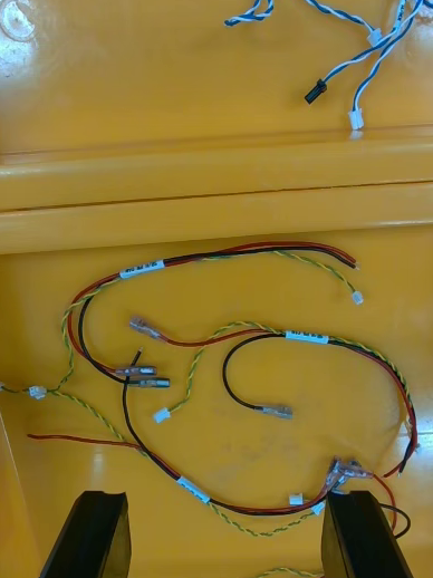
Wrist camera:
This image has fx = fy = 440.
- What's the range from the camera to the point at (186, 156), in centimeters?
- 15.0 centimeters
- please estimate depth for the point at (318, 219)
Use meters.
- 0.155 meters
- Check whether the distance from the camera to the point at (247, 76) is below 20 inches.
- yes
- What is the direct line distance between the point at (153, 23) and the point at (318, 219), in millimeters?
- 118 millimeters
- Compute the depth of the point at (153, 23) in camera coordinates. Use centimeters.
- 19.2 centimeters
